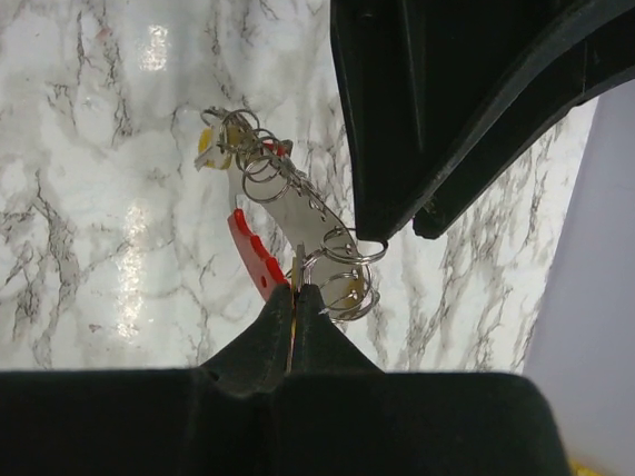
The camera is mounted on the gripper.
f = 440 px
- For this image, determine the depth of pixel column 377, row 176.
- 14 cm.
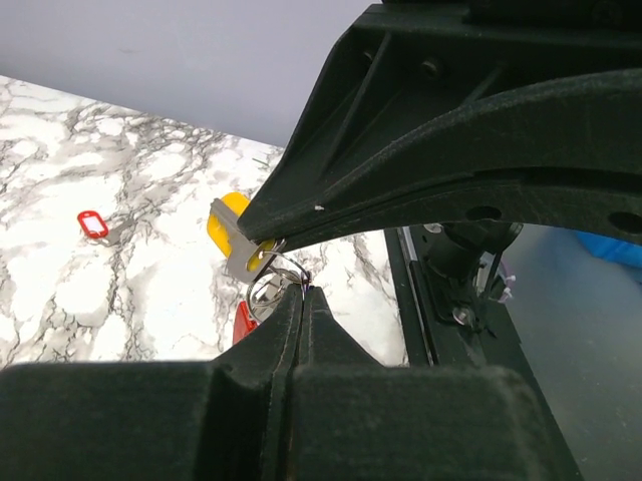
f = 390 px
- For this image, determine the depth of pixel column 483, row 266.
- 52 cm.
